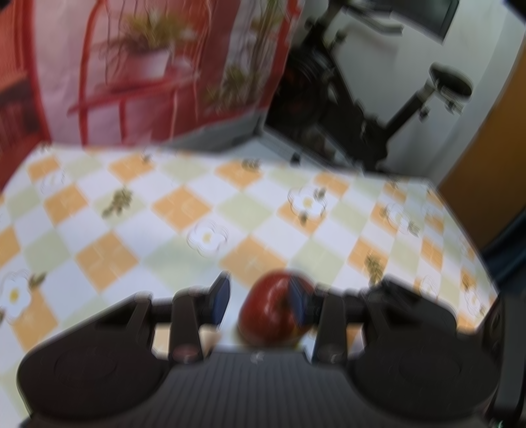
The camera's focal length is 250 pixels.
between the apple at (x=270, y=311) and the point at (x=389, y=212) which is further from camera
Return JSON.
{"answer": "point at (x=389, y=212)"}
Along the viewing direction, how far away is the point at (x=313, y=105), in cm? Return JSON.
{"answer_cm": 113.1}
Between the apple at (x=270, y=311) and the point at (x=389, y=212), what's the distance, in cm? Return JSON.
{"answer_cm": 32.0}
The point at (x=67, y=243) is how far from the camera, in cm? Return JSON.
{"answer_cm": 21.0}
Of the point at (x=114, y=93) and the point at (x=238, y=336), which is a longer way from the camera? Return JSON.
{"answer": "point at (x=114, y=93)"}
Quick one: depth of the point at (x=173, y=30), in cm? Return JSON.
{"answer_cm": 50.5}
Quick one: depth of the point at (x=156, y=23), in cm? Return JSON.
{"answer_cm": 44.7}
